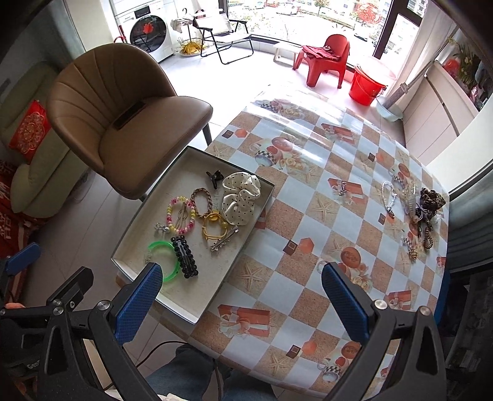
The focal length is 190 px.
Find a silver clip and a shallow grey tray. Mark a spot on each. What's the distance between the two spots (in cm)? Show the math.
Silver clip: pixel (214, 247), depth ≈ 33.8 cm
Shallow grey tray: pixel (185, 297), depth ≈ 31.3 cm
Offset across the image ≈ 10.7 cm
Depth offset = 33.8 - 31.3 = 2.5 cm
Distance = sqrt(offset across the image^2 + depth offset^2) = sqrt(10.7^2 + 2.5^2) = 11.0 cm
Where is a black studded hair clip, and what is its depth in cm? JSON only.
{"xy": [182, 250], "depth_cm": 33.0}
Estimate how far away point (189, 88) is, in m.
1.378
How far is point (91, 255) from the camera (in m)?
0.888
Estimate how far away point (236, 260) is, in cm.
34.1
